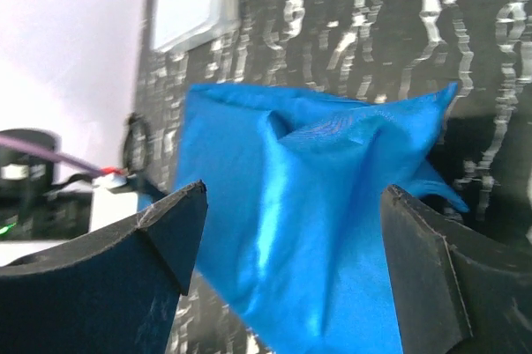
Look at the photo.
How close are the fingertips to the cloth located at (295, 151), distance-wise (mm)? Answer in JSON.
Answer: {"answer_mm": 189}
